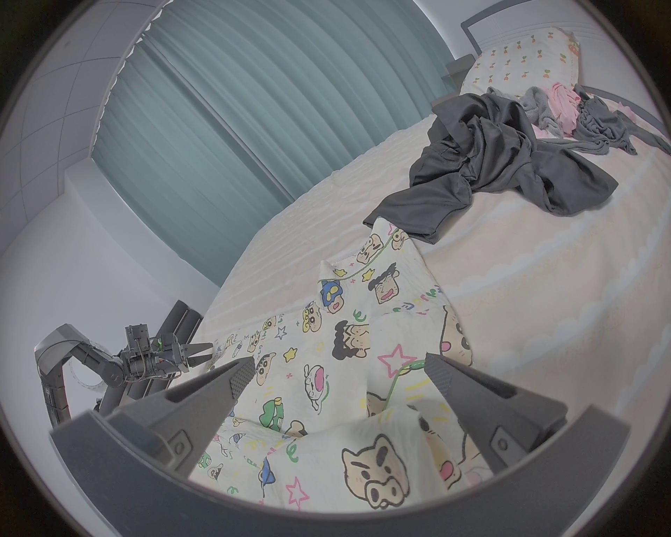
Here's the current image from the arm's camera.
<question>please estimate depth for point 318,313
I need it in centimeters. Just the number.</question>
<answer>25.5</answer>
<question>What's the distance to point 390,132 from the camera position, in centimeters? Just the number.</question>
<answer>107.2</answer>
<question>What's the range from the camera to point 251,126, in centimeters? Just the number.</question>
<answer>103.4</answer>
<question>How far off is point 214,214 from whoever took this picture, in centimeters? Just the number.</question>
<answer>152.8</answer>
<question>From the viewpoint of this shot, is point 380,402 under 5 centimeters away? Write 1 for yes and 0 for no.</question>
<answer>0</answer>
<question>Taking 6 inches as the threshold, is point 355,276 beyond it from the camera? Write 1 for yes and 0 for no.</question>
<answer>1</answer>
